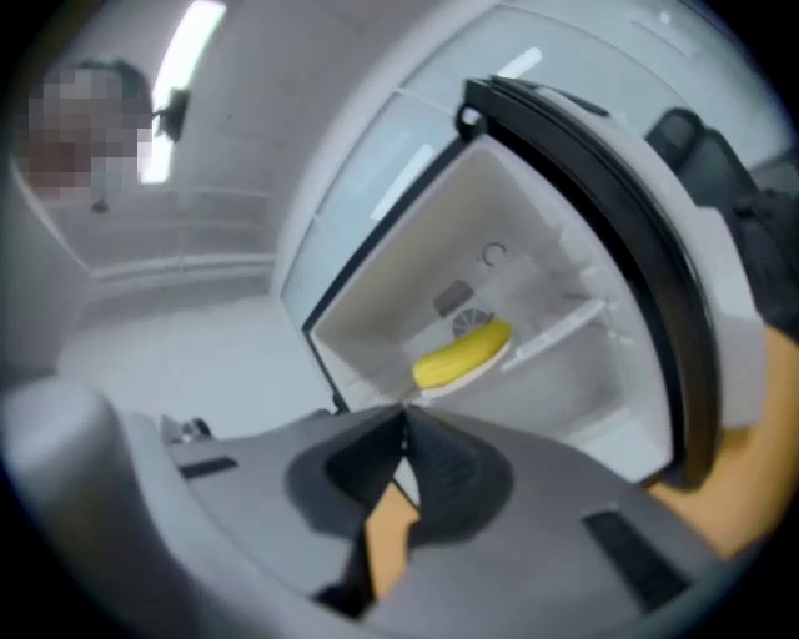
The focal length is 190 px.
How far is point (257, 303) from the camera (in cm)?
179.4
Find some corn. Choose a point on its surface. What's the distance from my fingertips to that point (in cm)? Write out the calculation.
Where the fingertips would meet: pixel (390, 403), depth: about 10.7 cm
Corn: pixel (465, 352), depth: about 23.8 cm
Ahead = object depth - fingertip depth = 23.8 - 10.7 = 13.1 cm
Right of the fingertips: about 9.0 cm
Down from the fingertips: about -0.4 cm
Distance = sqrt(ahead^2 + right^2 + down^2) = sqrt(13.1^2 + 9.0^2 + (-0.4)^2) = 15.9 cm
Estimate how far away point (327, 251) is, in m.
1.281
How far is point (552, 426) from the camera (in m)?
0.268
